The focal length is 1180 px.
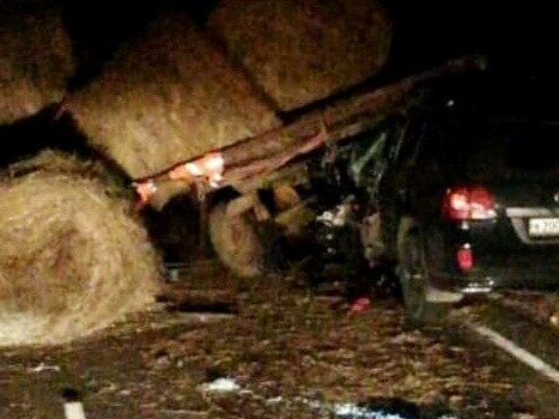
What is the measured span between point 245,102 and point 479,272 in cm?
358

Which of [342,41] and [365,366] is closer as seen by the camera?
[365,366]

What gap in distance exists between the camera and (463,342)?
9270 mm

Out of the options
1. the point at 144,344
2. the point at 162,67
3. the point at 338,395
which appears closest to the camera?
the point at 338,395

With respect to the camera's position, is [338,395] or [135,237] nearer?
[338,395]

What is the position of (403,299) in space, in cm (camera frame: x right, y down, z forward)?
(106, 77, 1007)

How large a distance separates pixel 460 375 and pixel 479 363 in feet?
1.26

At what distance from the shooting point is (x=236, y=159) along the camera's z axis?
1129 cm

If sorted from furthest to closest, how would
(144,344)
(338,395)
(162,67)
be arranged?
(162,67) > (144,344) > (338,395)

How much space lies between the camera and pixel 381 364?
339 inches

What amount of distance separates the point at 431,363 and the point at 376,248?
2.18 metres

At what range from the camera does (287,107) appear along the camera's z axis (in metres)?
11.7

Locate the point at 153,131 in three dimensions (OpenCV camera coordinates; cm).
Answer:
(-118, -73, 1102)

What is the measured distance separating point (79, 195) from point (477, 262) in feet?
10.3

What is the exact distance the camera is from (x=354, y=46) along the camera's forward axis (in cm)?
1174

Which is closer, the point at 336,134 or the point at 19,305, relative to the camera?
the point at 19,305

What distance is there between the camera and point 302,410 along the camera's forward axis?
25.1 feet

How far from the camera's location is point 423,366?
8.56 m

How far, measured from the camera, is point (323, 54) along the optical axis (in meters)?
11.6

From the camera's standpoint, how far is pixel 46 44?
11.3m

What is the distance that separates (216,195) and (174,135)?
1.33 metres

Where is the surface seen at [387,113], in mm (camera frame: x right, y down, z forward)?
(1055, -944, 11576)

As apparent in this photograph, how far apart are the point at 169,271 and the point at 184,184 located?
111 cm
